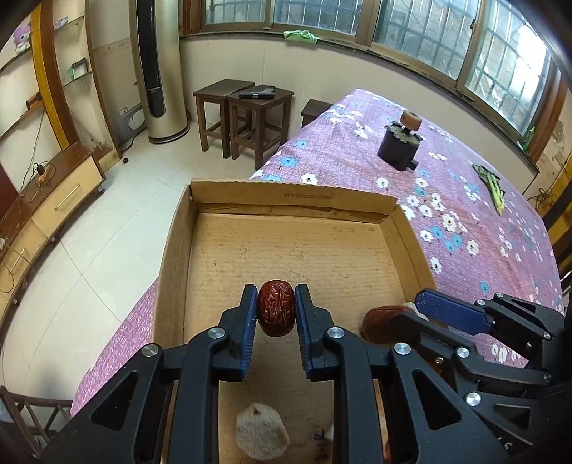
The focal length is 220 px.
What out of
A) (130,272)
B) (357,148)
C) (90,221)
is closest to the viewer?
(357,148)

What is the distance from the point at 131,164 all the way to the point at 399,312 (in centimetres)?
185.6

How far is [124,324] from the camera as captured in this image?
141 millimetres

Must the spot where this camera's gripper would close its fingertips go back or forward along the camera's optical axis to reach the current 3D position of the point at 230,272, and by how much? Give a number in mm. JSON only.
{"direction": "forward", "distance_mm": 35}

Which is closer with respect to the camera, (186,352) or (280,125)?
(186,352)

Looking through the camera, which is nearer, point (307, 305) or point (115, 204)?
point (307, 305)

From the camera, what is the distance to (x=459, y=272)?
20.2cm

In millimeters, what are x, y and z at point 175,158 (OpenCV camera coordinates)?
(-743, -564, 1454)

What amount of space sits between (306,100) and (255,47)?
0.524 meters

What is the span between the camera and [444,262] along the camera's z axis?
21.0 cm

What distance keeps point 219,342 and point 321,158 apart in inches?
10.20

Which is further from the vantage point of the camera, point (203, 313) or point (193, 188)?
point (193, 188)

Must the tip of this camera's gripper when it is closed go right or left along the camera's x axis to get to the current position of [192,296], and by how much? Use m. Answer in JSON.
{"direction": "left", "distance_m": 0.060}

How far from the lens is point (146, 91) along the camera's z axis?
1173 mm

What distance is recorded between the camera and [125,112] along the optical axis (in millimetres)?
1326

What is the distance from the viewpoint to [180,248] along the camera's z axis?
5.80 inches

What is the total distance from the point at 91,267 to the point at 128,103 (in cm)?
135.9

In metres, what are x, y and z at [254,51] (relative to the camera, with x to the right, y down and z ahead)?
(-0.141, -1.215, 1.082)

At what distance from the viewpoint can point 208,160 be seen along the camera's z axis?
1455 mm

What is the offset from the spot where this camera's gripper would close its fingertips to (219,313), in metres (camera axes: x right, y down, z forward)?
(-0.039, 0.021, 0.015)

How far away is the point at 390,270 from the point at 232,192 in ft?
0.543

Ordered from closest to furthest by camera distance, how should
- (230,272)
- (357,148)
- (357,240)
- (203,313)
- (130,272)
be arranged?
1. (203,313)
2. (230,272)
3. (357,240)
4. (357,148)
5. (130,272)

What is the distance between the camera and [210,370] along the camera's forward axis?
0.060 metres

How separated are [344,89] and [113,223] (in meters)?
1.610

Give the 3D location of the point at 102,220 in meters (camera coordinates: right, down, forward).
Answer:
(-1.099, -0.092, 1.081)

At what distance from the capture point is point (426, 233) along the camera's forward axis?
0.760 ft

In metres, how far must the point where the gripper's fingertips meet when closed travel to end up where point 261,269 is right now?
0.043
